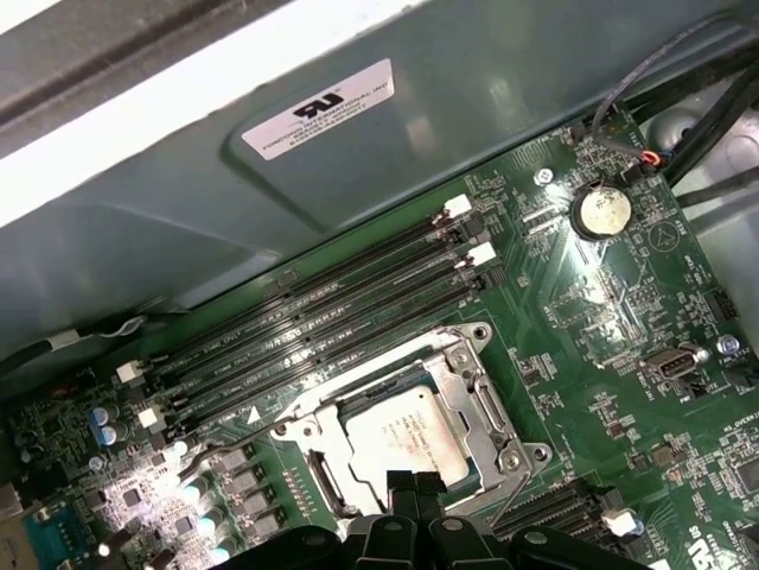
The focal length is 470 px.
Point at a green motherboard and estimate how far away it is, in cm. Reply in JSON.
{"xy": [554, 264], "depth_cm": 19.4}
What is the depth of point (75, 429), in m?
0.21
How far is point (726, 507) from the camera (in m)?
0.19
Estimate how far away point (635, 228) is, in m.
0.19
